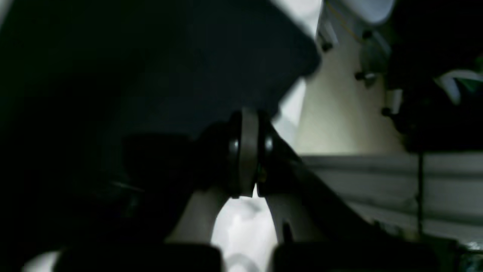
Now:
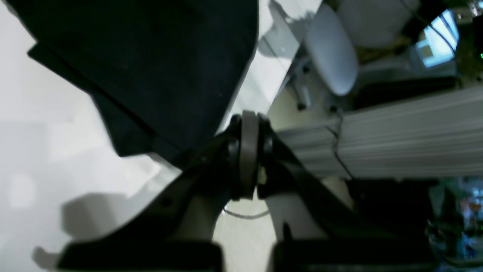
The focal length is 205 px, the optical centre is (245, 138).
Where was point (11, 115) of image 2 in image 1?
out of view
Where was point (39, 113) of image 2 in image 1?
out of view
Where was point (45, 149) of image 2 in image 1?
out of view
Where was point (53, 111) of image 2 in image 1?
out of view
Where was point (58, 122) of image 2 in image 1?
out of view
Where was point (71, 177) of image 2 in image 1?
out of view
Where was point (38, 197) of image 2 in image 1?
out of view
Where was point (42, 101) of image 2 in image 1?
out of view
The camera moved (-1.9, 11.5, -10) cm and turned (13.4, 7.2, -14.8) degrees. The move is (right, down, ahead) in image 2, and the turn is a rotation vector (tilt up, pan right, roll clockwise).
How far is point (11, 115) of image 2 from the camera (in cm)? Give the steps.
In image 1: out of view, so can't triangulate
Estimated depth ≈ 15.1 cm
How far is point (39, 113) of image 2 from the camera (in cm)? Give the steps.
In image 1: out of view, so can't triangulate
Estimated depth ≈ 16.0 cm
